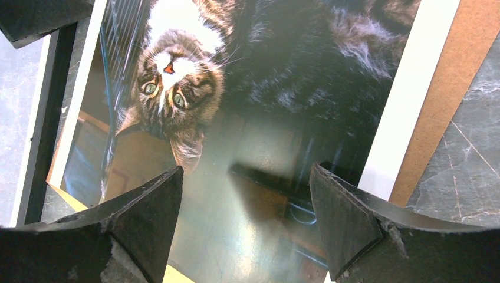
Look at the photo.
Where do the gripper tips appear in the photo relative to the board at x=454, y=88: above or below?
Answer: below
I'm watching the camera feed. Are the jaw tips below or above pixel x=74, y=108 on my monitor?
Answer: below
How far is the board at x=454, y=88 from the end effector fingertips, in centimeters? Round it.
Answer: 12 centimetres
